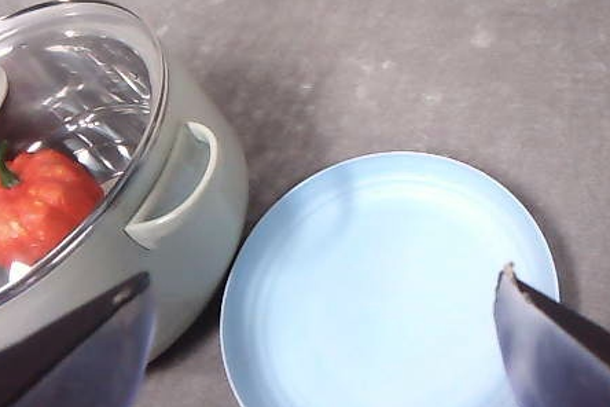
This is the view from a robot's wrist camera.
Project the fingertip-to-plate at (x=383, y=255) vector onto the approach axis: how long is it? Measure in centimetres. Roughly is fine. 24
How far ahead of the fingertips is the pumpkin, measured along the gripper's pointing direction? Measure in centimetres. Roughly is fine. 23
Camera view: the plate left or right of the gripper? right
How far laterally do the gripper fingers have to travel to be aligned with the pumpkin? Measure in centimetres. Roughly is fine. left: 18
